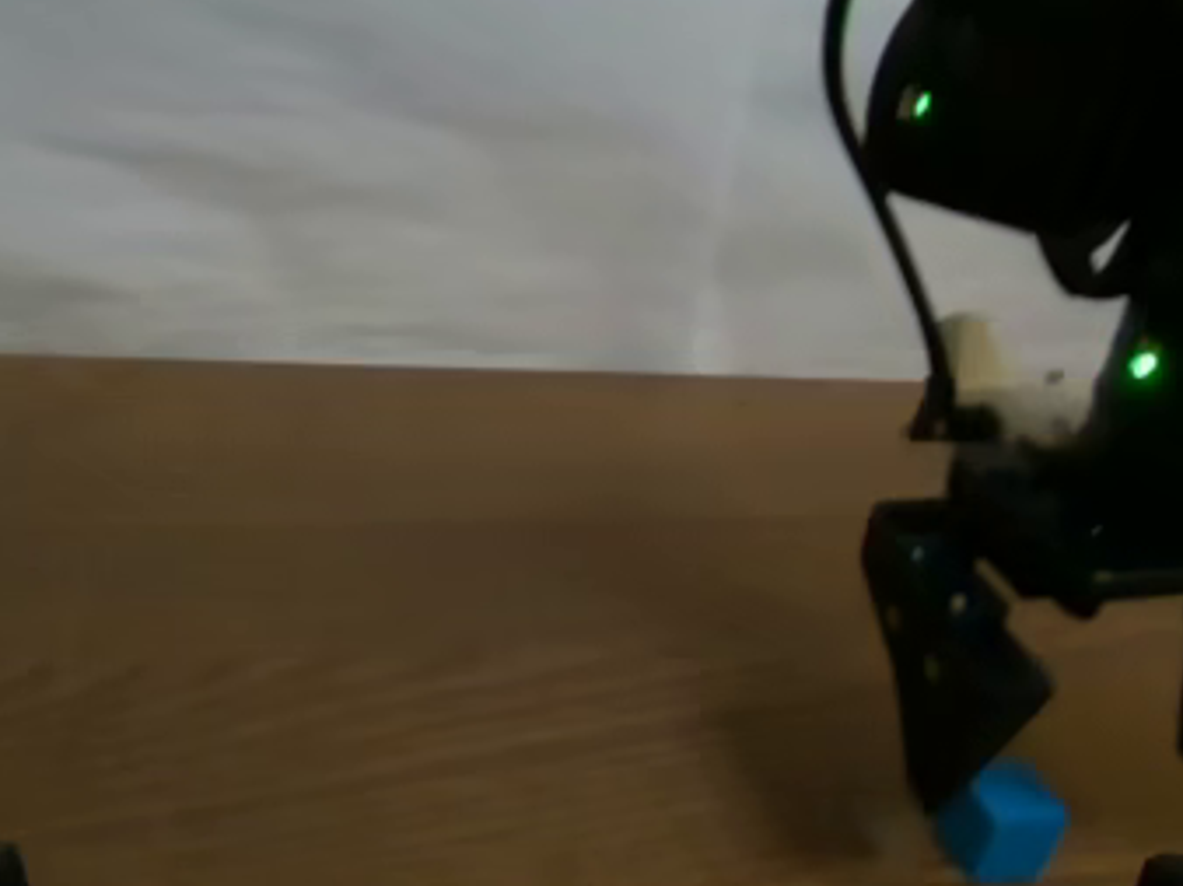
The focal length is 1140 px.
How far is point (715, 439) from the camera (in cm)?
61.3
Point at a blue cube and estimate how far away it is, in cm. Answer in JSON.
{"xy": [1002, 821], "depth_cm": 34.2}
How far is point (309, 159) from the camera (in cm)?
57.8
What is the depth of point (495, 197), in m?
0.609
